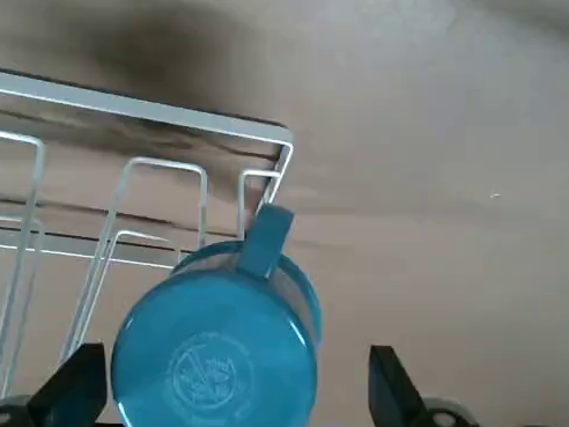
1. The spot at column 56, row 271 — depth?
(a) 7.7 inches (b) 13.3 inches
b
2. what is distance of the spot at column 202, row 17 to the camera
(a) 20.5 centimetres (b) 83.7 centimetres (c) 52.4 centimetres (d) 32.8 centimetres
a
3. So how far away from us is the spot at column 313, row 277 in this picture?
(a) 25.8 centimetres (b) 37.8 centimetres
b
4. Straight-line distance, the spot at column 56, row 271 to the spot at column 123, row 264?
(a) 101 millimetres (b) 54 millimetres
b
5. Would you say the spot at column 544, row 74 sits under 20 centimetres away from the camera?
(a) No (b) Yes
a
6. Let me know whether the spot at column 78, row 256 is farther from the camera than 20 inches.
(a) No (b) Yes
a
